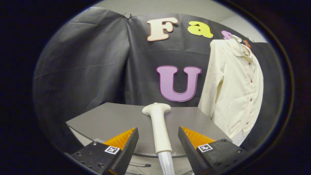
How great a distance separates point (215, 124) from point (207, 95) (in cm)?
13.5

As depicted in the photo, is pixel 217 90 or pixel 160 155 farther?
pixel 217 90

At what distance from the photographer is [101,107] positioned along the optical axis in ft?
1.182

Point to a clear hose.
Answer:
(167, 165)

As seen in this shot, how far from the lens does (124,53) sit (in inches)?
20.79

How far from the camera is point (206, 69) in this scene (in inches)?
20.88

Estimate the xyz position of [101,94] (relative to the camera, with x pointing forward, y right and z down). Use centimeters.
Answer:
(42.2, -31.2, 4.2)

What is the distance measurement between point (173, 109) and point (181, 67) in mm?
353

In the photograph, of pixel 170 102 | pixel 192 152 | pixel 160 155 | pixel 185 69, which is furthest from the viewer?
pixel 170 102

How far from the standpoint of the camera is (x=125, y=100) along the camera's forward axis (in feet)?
1.971

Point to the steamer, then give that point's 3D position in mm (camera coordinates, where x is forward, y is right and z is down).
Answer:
(159, 126), at (181, 8, 104)

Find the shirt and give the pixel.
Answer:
[234,86]

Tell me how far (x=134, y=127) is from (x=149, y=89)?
0.438 meters

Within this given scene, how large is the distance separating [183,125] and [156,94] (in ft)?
1.422

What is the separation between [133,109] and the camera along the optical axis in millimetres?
380

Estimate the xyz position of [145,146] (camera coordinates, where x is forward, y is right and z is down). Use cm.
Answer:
(14.3, -2.4, 14.5)

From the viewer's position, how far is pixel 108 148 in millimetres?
59

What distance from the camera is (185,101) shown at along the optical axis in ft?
1.950

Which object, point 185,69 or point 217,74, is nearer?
point 217,74

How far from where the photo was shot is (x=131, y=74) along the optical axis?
587 millimetres

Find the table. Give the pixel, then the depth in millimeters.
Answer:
[116, 121], 254 millimeters
